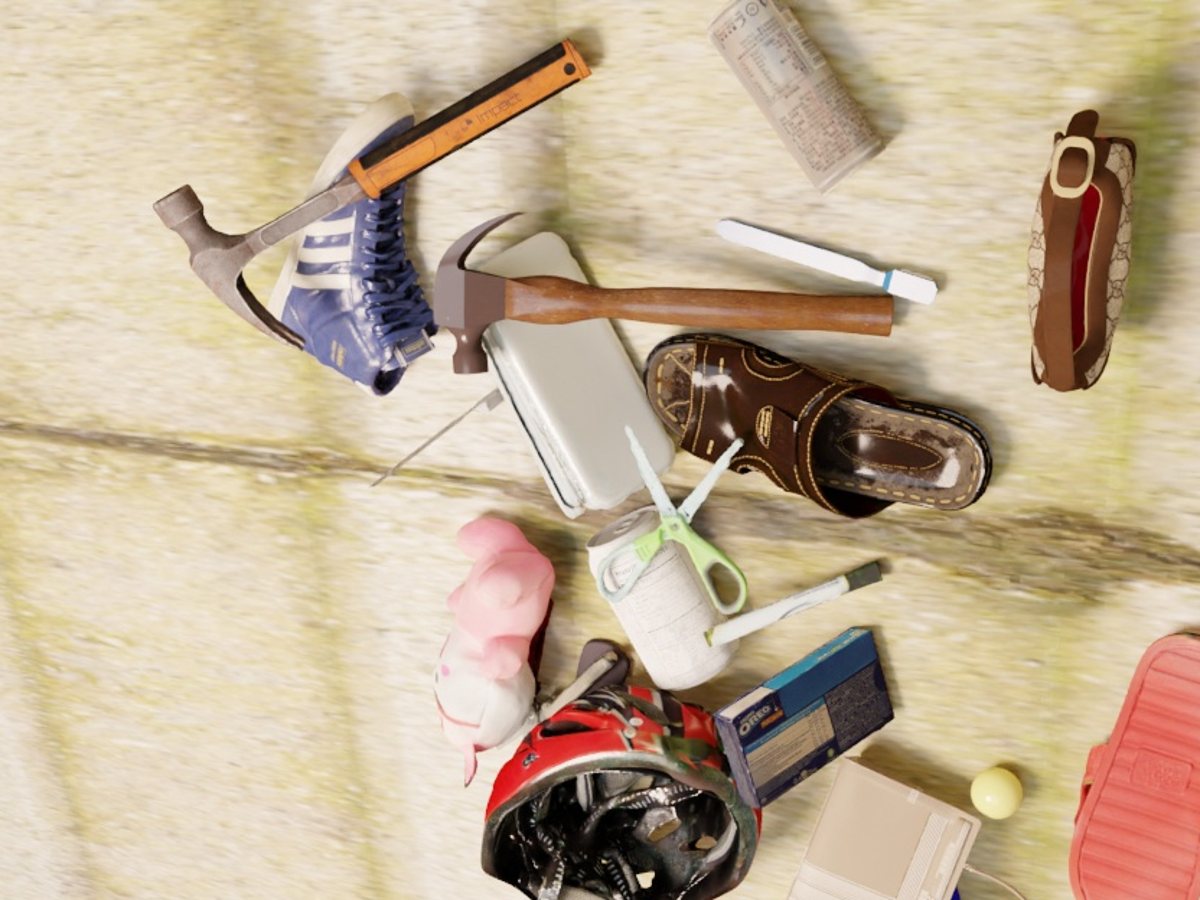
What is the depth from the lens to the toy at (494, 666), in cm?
113.2
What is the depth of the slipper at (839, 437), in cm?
96.1
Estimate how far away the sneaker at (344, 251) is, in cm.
101.9
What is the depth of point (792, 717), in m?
1.012
